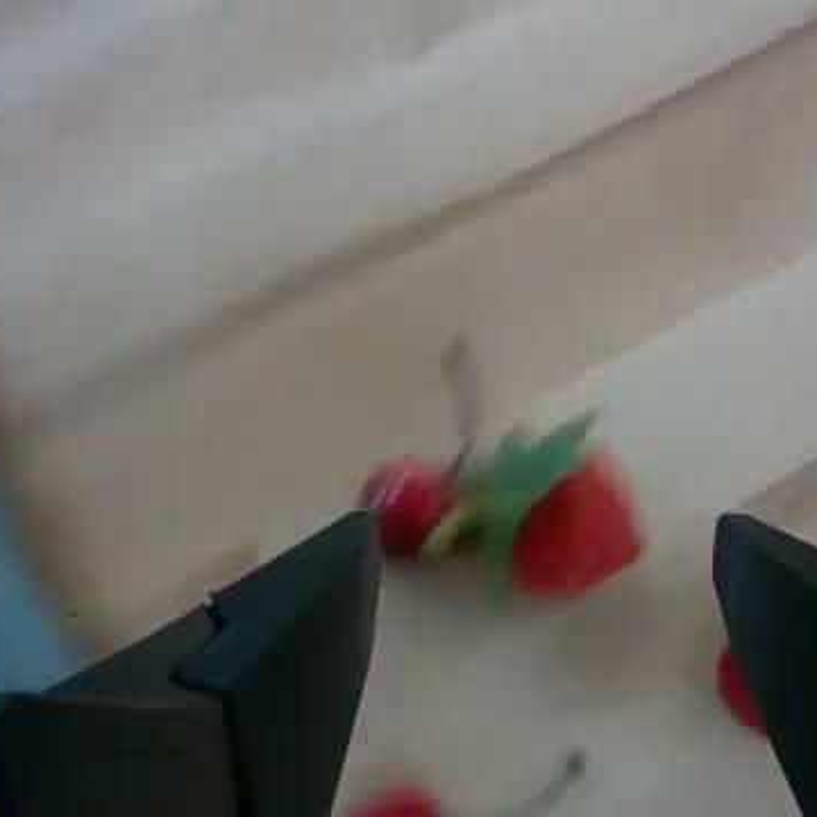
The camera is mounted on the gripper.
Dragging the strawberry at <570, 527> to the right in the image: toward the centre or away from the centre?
away from the centre
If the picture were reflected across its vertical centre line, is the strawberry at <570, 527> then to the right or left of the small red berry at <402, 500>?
left
